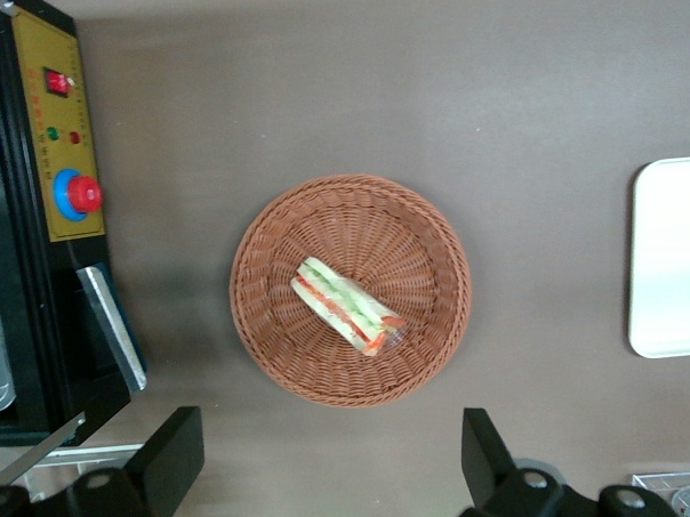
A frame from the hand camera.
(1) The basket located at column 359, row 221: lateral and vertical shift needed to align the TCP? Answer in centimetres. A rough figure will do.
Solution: right by 0 / up by 5
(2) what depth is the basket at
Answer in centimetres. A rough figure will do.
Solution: 56
